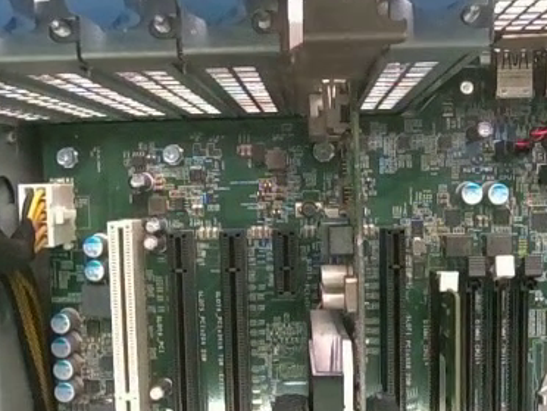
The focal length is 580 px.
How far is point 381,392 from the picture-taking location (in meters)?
0.221

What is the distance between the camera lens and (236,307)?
0.225m

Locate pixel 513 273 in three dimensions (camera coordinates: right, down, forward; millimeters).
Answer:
(85, 24, 200)

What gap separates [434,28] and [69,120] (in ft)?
0.493

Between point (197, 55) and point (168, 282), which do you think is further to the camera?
point (168, 282)

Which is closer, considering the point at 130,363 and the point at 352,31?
the point at 352,31

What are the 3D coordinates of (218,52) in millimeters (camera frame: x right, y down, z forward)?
(-11, -31, 118)

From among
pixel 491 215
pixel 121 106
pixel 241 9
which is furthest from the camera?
pixel 491 215

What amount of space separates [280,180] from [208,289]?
0.051 metres

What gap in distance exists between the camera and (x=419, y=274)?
0.221 m

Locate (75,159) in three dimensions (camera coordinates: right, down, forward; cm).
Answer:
(-7.6, -1.8, 22.9)

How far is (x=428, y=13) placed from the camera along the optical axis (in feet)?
0.366

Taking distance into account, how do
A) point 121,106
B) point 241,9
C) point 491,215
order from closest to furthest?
point 241,9 → point 121,106 → point 491,215

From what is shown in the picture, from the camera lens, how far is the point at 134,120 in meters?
0.224

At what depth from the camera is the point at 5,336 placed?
0.213 m

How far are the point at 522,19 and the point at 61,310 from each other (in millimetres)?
194

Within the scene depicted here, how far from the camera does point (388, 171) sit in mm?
221

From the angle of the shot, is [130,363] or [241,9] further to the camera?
[130,363]

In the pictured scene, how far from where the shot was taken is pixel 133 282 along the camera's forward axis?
0.217 meters

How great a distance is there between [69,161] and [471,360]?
0.173m

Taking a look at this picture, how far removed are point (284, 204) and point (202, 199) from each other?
0.105 feet

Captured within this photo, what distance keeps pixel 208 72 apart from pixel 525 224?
143 millimetres

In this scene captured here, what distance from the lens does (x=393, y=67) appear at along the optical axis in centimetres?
13.3
